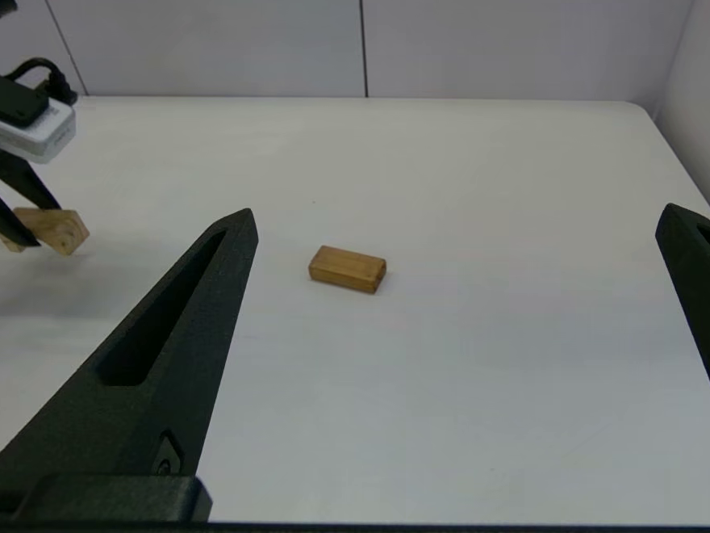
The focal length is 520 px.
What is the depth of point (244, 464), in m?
0.29
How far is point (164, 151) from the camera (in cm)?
57.7
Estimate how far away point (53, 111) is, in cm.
31.7
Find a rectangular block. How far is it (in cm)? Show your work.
Location: (350, 269)
Edge pixels: (312, 260), (382, 277)
Span in pixels = sqrt((382 - 312)^2 + (277 - 260)^2) = 72 px
Real span: about 5.8 cm
Distance from the camera = focal length * real span / span in pixels = 520 * 5.8 / 72 = 41.9 cm
